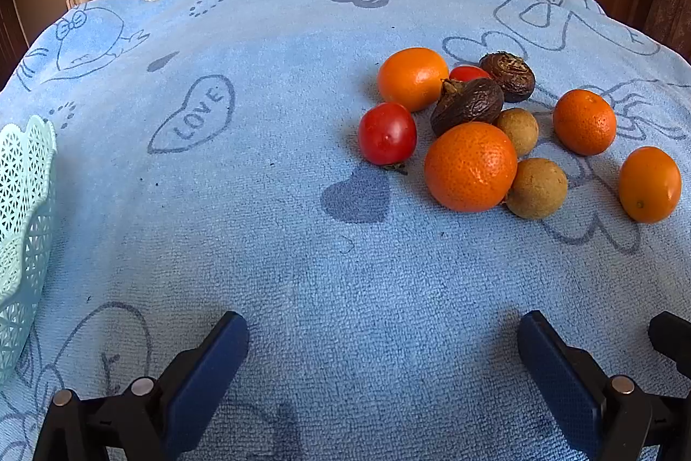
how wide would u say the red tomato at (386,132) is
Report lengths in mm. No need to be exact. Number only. 25
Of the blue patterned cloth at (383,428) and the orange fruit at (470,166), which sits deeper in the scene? orange fruit
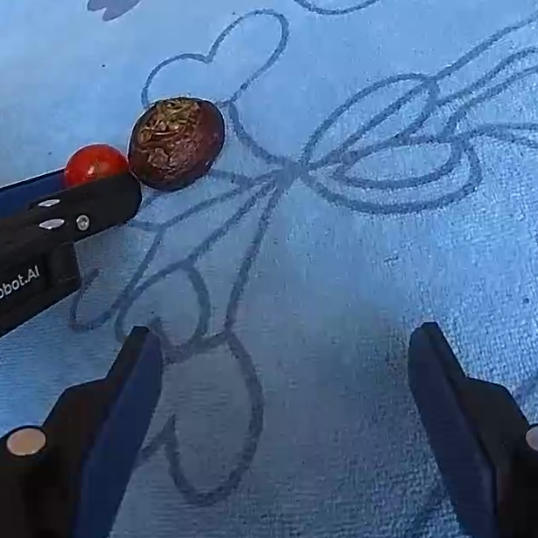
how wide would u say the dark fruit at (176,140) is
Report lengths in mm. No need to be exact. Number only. 36
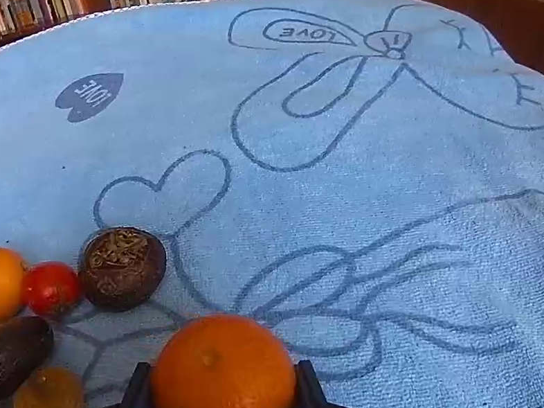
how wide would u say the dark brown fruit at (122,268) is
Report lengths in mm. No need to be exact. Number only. 38
